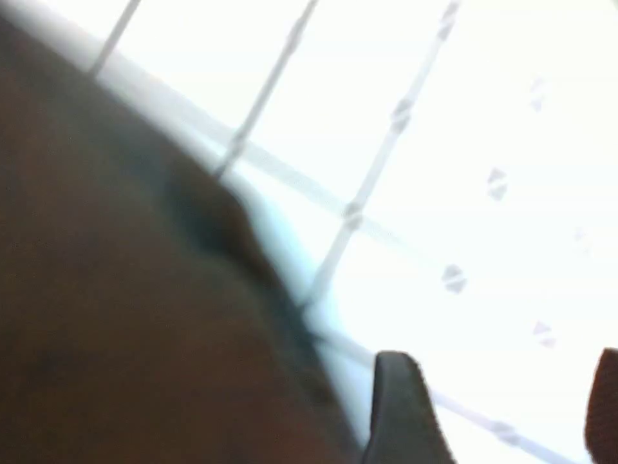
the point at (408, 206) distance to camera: 8 inches
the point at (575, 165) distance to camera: 10 inches
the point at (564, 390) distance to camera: 9 inches
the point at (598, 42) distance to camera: 10 inches
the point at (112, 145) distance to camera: 7 inches
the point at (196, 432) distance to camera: 7 inches
